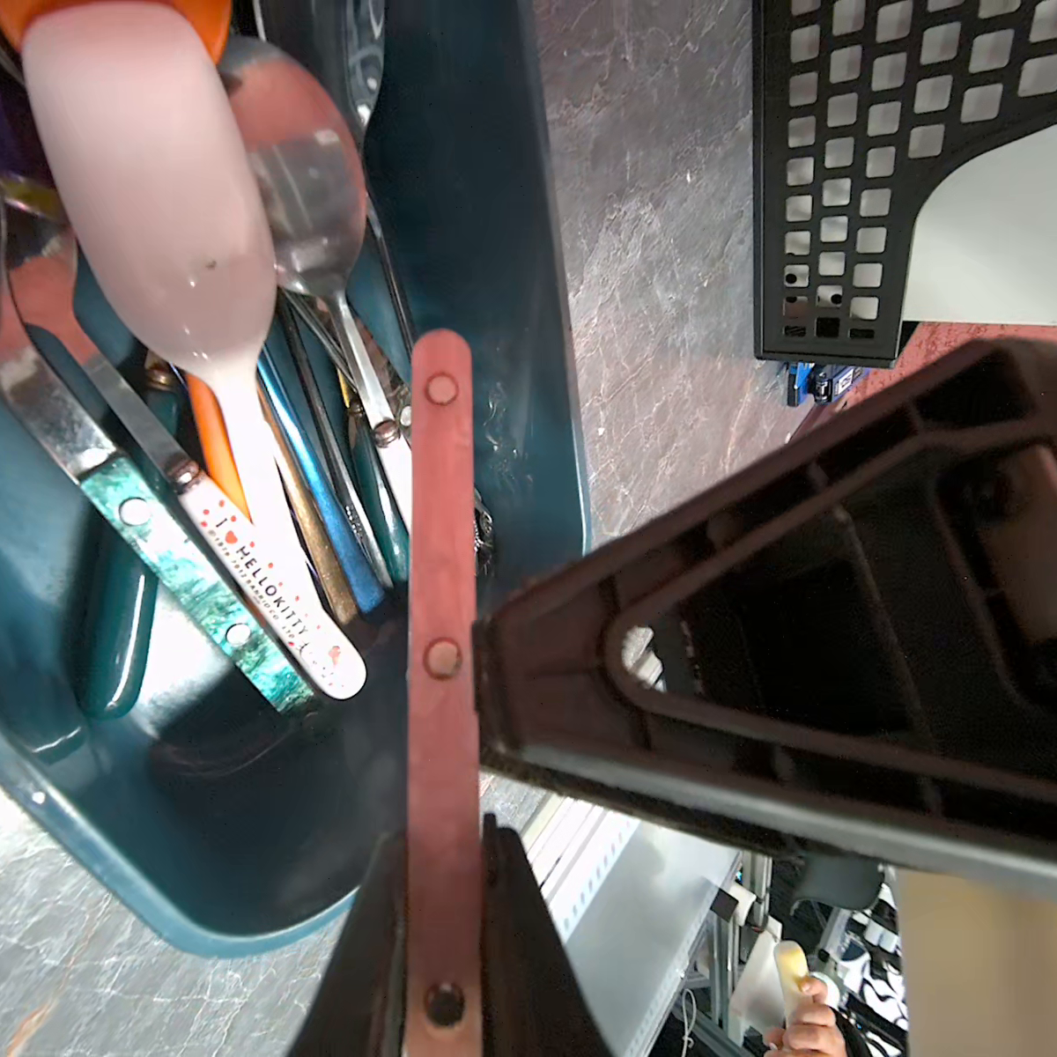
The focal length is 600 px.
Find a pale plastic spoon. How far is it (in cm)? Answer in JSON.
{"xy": [140, 137], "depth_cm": 11.1}
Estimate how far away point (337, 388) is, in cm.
19.2
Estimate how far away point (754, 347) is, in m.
0.45
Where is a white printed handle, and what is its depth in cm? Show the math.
Pixel: (299, 622)
Opposite edges: (202, 474), (357, 691)
Size in pixels = sqrt((357 - 202)**2 + (691 - 474)**2) = 267 px
Actual size ~ 8.0 cm
Distance from the camera = focal length * actual size / size in pixels = 600 * 8.0 / 267 = 18.0 cm
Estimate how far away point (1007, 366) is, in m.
0.08
